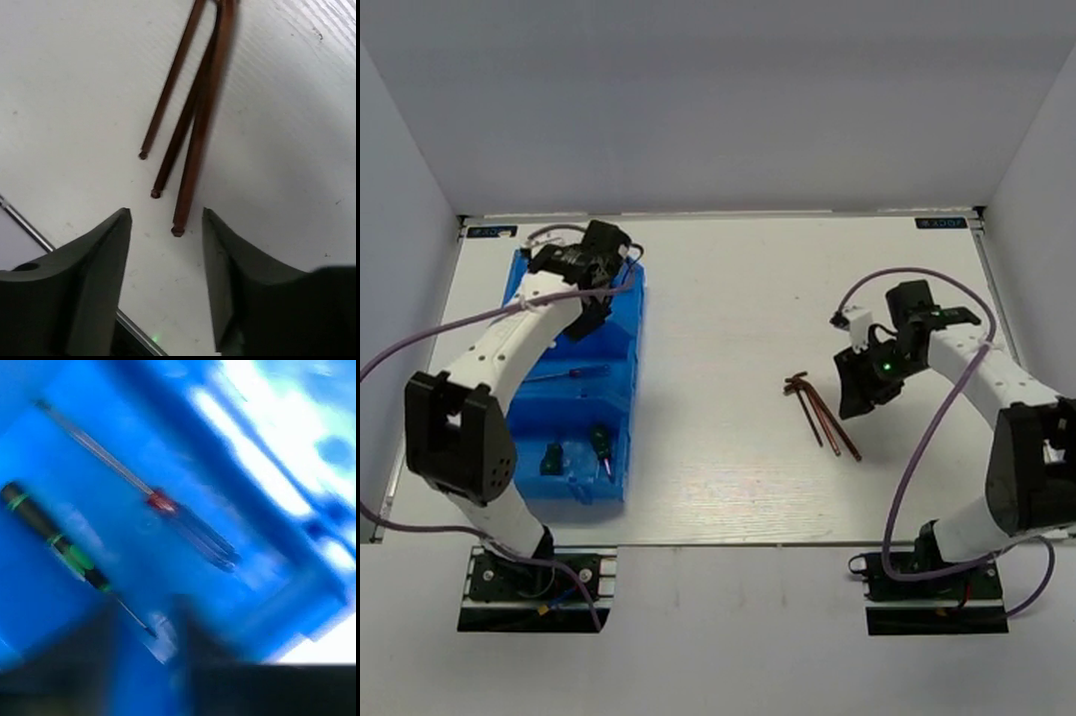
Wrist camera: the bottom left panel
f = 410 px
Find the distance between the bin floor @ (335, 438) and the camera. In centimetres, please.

Roughly 26.8 cm

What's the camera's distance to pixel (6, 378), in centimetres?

Roughly 23.0 cm

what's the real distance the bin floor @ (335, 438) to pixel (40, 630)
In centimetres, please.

Roughly 21.5 cm

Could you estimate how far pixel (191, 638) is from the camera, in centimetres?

Roughly 9.8 cm

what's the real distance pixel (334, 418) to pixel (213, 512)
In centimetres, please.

Roughly 9.7 cm

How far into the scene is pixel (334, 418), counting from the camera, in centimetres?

Roughly 26.6 cm

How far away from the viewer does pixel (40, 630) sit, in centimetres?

Roughly 21.8 cm

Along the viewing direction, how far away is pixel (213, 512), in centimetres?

Roughly 27.9 cm

